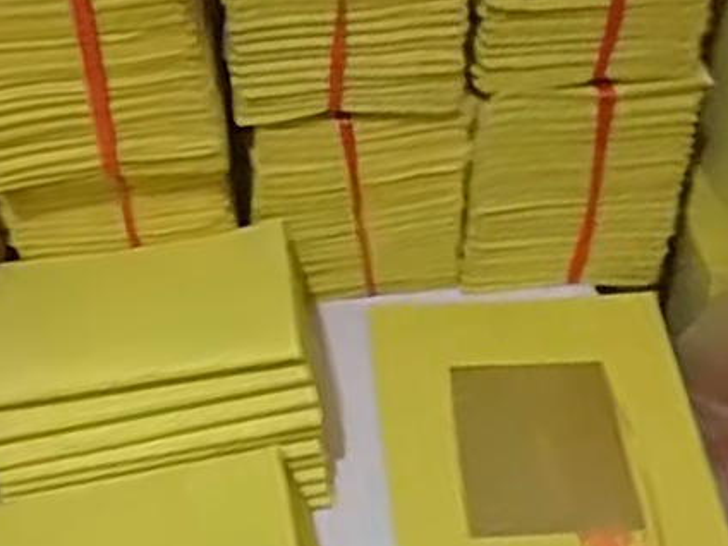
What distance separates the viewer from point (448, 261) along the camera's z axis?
730 millimetres

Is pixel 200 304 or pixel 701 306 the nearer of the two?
pixel 200 304

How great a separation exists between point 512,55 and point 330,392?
21.0 cm

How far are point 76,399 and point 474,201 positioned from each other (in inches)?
9.82

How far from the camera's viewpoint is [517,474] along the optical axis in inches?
25.82

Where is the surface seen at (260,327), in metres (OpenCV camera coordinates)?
(-0.051, 0.026, 0.612)

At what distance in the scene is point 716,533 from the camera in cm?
62.3

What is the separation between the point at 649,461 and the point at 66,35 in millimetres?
362

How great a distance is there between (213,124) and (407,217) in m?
0.15

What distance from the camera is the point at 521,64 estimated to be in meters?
0.64

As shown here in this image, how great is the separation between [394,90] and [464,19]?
56mm

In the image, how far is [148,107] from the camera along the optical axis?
595mm

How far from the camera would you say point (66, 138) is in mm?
602

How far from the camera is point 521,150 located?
0.68 m

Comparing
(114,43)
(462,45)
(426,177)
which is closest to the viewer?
(114,43)

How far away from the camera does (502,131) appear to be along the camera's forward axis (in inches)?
26.51

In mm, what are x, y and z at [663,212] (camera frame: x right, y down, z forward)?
(171, -35, 727)

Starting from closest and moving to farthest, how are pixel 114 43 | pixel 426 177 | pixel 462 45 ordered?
pixel 114 43
pixel 462 45
pixel 426 177

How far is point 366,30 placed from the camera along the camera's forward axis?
0.61 m

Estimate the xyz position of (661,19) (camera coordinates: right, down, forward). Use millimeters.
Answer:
(150, -129, 638)

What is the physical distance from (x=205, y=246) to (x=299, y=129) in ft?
0.26

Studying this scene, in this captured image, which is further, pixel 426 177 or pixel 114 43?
pixel 426 177

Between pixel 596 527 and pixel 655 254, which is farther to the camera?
pixel 655 254
